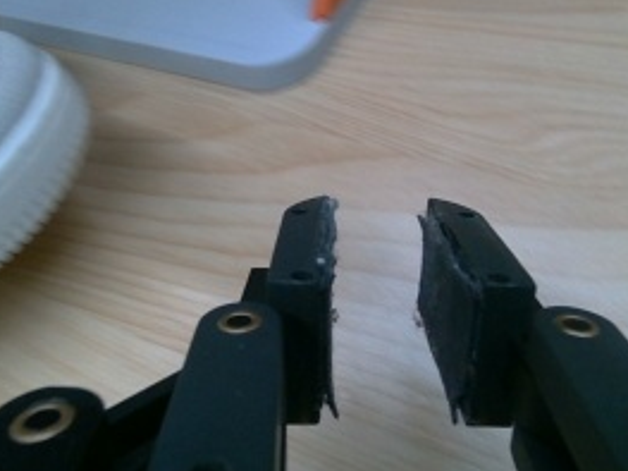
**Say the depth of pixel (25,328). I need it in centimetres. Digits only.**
15.4

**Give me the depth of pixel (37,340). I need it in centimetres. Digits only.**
15.1

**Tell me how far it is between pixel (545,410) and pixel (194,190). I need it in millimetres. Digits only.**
131

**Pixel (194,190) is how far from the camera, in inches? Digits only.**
6.8

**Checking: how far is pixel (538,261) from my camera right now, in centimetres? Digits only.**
14.0

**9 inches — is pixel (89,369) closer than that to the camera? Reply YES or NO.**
YES

